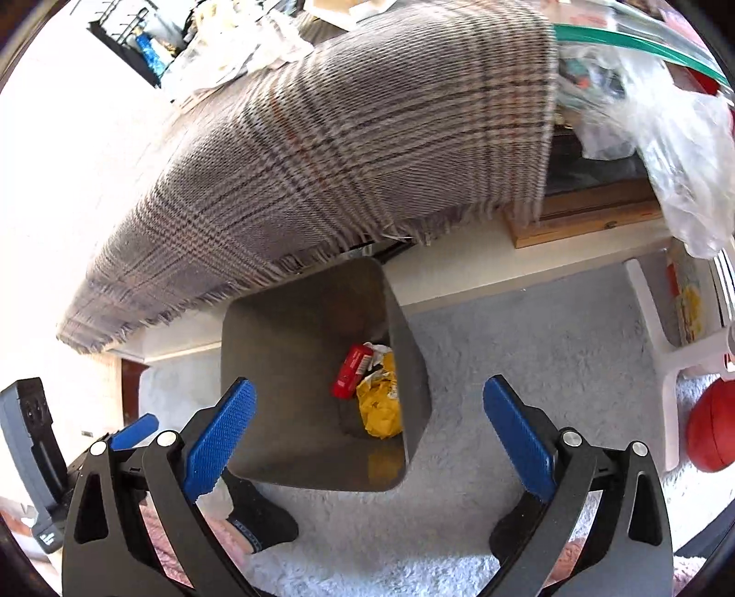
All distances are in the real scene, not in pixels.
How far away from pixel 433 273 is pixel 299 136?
31.9 cm

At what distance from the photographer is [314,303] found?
0.326m

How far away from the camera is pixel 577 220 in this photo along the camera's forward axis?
12.21 inches

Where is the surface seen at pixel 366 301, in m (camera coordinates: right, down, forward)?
(-0.001, -0.001, 0.333)

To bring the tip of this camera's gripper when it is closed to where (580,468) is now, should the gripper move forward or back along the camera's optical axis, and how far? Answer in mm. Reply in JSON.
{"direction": "back", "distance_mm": 81}

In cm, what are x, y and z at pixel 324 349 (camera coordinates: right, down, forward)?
(-6.4, 7.1, 41.9)

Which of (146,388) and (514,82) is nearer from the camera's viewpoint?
(514,82)

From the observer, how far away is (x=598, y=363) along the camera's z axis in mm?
307

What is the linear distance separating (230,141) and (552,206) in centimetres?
35.6

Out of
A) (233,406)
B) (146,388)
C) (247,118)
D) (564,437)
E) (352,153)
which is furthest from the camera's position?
(146,388)

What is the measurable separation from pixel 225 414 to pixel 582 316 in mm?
452

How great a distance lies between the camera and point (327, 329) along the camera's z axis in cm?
40.1

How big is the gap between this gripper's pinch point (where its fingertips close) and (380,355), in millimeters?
300

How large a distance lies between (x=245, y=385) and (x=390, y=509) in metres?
0.397

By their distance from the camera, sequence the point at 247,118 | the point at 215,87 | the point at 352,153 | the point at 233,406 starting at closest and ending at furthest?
the point at 233,406 < the point at 247,118 < the point at 352,153 < the point at 215,87

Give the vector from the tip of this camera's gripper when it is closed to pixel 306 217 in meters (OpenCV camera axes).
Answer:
(-0.044, -0.097, 0.065)

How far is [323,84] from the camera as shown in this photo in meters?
0.102

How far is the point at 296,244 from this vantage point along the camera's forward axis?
223 millimetres

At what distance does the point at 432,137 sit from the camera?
0.436ft

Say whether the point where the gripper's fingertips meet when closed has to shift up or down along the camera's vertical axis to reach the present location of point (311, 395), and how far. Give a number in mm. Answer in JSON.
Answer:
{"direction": "down", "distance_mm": 96}

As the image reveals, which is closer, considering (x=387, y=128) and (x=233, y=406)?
(x=233, y=406)

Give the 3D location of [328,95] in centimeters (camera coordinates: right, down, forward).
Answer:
(-1.8, -9.8, 10.7)

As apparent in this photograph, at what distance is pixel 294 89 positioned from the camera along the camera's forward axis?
0.343 ft

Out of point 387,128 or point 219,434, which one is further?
point 387,128

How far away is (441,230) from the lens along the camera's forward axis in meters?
0.216

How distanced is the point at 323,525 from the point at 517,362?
427 mm

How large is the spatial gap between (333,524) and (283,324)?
36.1cm
